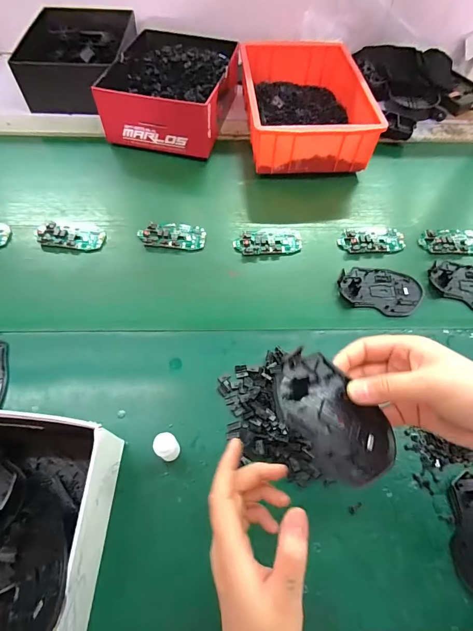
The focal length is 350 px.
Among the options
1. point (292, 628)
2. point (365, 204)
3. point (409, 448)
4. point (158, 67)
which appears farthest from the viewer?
point (158, 67)

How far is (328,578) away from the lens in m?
0.326

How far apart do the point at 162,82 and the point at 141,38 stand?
118mm

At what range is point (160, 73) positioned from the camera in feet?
2.100

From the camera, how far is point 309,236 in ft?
1.738

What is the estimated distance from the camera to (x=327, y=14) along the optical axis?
2.374 feet

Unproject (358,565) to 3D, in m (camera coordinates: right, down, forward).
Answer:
(0.116, 0.239, 0.331)

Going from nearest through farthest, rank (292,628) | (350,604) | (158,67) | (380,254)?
(292,628), (350,604), (380,254), (158,67)

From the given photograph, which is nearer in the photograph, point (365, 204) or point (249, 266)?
point (249, 266)

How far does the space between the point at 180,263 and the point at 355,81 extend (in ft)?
1.476

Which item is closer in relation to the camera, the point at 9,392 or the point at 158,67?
the point at 9,392

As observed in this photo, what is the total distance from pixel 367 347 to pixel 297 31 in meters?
0.775

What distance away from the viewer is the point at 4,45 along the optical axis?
75.0 cm

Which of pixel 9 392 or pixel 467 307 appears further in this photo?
pixel 467 307

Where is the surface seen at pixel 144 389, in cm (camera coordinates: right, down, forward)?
(-10.6, 8.6, 39.9)

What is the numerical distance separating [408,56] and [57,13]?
71.2cm

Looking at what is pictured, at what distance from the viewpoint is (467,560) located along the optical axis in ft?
1.094

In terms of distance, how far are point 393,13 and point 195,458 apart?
93.3 centimetres

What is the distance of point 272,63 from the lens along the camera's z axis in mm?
679

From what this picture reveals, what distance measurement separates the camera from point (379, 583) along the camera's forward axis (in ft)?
1.066

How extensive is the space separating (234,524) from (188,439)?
13.9 cm

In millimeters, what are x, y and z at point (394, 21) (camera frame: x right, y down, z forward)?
(333, -617, 728)

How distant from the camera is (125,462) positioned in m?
0.362
